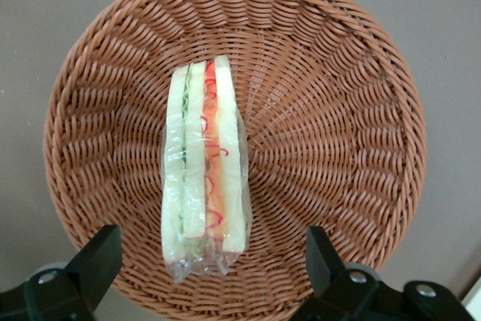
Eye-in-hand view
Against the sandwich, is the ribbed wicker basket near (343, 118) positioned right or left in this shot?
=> right
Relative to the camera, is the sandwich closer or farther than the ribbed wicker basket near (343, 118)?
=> closer
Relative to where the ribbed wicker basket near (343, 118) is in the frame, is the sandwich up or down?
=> down
